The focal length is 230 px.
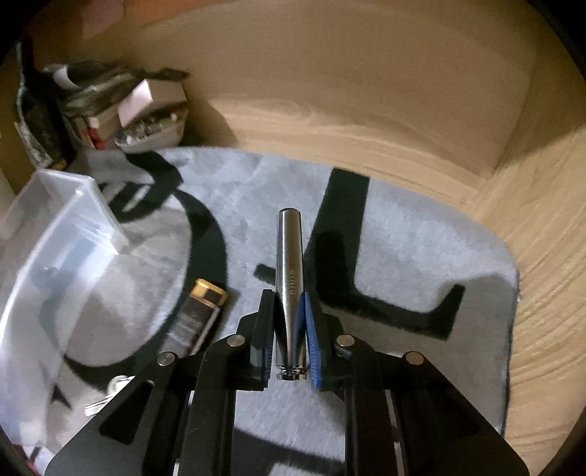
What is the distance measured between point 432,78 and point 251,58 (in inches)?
8.16

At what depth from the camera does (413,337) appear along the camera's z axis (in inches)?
5.37

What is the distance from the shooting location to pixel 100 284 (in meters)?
0.144

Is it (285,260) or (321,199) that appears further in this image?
(321,199)

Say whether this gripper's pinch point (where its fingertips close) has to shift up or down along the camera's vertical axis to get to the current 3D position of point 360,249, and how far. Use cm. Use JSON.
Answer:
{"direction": "up", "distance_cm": 3.1}

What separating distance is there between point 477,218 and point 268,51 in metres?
0.337

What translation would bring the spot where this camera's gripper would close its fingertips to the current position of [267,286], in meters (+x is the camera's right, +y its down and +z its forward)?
(-0.015, -0.006, 0.029)

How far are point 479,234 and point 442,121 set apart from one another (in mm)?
134

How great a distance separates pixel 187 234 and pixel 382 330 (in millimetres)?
172

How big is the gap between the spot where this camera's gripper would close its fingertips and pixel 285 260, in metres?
0.027

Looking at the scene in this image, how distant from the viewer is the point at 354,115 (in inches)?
8.93

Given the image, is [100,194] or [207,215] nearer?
[100,194]

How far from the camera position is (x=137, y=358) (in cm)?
11.7

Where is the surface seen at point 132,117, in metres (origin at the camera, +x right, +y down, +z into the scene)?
(-0.201, -0.163, 0.208)

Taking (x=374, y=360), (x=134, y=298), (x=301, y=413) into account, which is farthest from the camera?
(x=134, y=298)

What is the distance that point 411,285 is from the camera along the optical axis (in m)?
0.160

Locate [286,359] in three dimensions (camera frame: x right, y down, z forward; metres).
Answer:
(0.000, 0.054, 0.095)

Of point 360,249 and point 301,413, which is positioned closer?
point 301,413

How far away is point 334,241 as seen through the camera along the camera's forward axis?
182 mm

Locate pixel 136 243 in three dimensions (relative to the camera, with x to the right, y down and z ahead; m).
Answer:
(-0.137, 0.001, 0.172)

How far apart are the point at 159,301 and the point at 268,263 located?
0.088 metres

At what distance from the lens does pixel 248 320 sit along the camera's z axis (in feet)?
0.312

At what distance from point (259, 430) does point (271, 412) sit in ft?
0.047

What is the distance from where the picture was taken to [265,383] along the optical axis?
0.066 m

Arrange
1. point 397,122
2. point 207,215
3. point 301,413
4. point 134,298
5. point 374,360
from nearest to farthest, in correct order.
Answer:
point 374,360, point 301,413, point 134,298, point 207,215, point 397,122

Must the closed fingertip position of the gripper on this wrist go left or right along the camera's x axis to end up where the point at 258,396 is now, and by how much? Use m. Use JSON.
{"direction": "left", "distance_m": 0.018}

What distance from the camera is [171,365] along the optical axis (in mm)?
62
